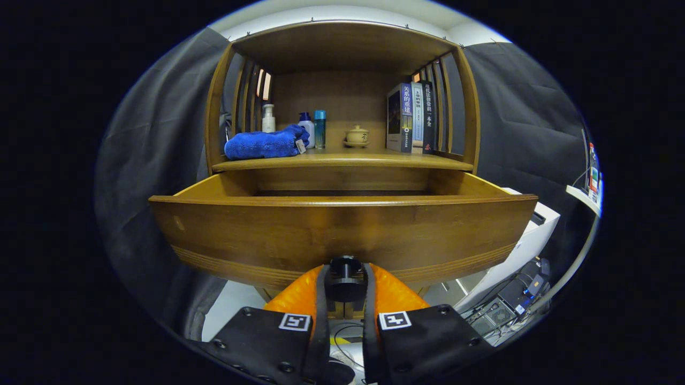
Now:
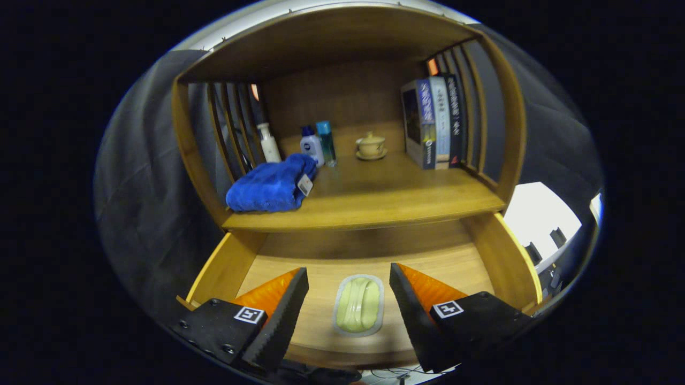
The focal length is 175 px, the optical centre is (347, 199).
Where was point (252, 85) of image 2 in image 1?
[268, 75]
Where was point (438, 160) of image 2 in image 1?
[413, 145]
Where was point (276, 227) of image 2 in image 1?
[270, 163]
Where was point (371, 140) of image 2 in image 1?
[358, 129]
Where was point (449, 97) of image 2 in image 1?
[425, 97]
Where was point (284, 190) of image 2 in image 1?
[287, 136]
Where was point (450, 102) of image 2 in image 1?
[425, 101]
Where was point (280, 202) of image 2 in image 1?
[280, 145]
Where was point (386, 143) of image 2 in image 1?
[370, 135]
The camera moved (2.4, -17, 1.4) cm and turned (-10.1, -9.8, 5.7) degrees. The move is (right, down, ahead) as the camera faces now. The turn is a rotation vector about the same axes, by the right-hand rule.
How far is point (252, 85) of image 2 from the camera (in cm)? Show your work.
Match in image 1: (268, 75)
Lens distortion: too large to triangulate
Estimated depth ≈ 38.0 cm
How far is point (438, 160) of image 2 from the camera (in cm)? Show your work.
Match in image 1: (413, 145)
Lens distortion: too large to triangulate
Estimated depth ≈ 37.1 cm
